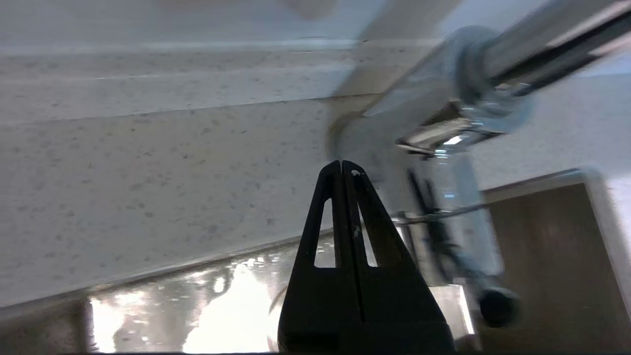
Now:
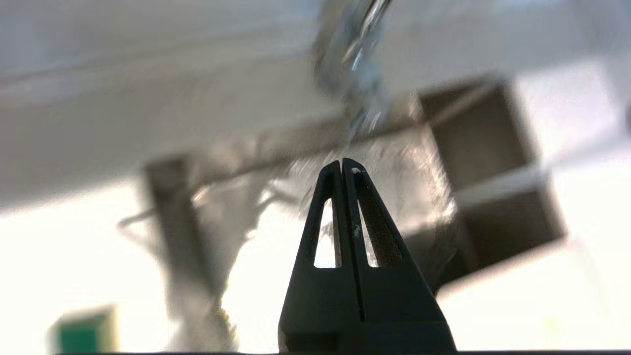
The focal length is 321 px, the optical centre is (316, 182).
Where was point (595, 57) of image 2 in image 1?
out of view
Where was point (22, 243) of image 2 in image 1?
out of view
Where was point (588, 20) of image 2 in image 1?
out of view
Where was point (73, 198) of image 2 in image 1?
out of view
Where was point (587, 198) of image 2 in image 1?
out of view
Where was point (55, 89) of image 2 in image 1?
out of view
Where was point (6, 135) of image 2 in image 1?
out of view
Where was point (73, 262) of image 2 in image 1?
out of view
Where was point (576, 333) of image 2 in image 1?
out of view
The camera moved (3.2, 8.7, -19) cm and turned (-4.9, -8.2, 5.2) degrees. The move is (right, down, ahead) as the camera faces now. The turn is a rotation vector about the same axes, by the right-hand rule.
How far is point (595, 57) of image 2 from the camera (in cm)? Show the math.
In image 1: out of view, so can't triangulate
Depth by eye ≈ 46.1 cm
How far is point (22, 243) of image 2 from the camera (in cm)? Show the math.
In image 1: out of view, so can't triangulate
Depth by eye ≈ 33.9 cm
